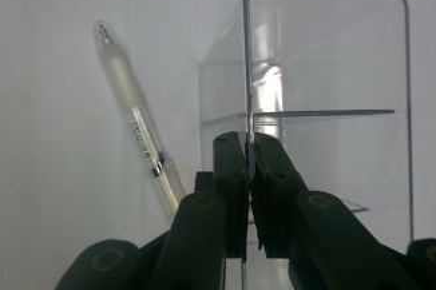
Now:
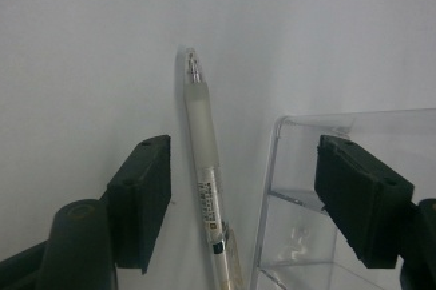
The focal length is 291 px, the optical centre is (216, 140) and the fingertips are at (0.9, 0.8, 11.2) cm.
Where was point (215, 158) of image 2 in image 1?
[140, 101]
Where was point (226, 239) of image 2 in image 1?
[162, 164]
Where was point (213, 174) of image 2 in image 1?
[138, 113]
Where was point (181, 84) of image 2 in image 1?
[100, 49]
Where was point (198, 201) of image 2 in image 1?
[133, 136]
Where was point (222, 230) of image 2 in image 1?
[157, 157]
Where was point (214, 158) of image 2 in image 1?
[137, 101]
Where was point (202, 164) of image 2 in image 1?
[128, 108]
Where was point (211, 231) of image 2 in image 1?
[147, 159]
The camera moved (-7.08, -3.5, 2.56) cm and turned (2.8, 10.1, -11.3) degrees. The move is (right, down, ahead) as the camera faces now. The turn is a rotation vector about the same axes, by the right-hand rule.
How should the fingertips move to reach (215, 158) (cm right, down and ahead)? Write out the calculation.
Match in image 1: (140, 101)
Lens distortion: small
Corrected for the turn = (140, 101) rotated by (-2.8, -10.1, 11.3) degrees = (92, 93)
Disparity in x = 92 - 215 = -123 px
Pixels from centre = 92 - 216 = -124 px
Depth = (focal length * move right - pixels from centre * move ahead) / disparity = (291 * (-7.08) - (-124) * 2.56) / (-123) = (-2060.28 - (-317.44)) / (-123) = -1742.84 / (-123) = 14.2 cm
Right of the camera = (x - centre x) * depth / focal length = (215 - 216) * 14.2 / 291 = 0.0 cm
Down from the camera = (y - centre y) * depth / focal length = (158 - 140) * 14.2 / 291 = 0.9 cm
From the fingertips = (right, down, depth) - fingertips = (0.0, 0.9, 14.2) - (0.9, 0.8, 11.2) = (-0.9, 0.1, 3.0) cm
Between the fingers? no
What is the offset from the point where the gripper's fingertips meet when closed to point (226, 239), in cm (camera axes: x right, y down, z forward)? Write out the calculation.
Match in image 1: (162, 164)
Lens distortion: small
Corrected for the turn = (162, 164) rotated by (-2.8, -10.1, 11.3) degrees = (101, 163)
Disparity in x = 101 - 226 = -125 px
Pixels from centre = 101 - 216 = -115 px
Depth = (focal length * move right - pixels from centre * move ahead) / disparity = (291 * (-7.08) - (-115) * 2.56) / (-125) = (-2060.28 - (-294.4)) / (-125) = -1765.88 / (-125) = 14.1 cm
Right of the camera = (x - centre x) * depth / focal length = (226 - 216) * 14.1 / 291 = 0.5 cm
Down from the camera = (y - centre y) * depth / focal length = (239 - 140) * 14.1 / 291 = 4.8 cm
From the fingertips = (right, down, depth) - fingertips = (0.5, 4.8, 14.1) - (0.9, 0.8, 11.2) = (-0.4, 4.0, 2.9) cm
Between the fingers? no
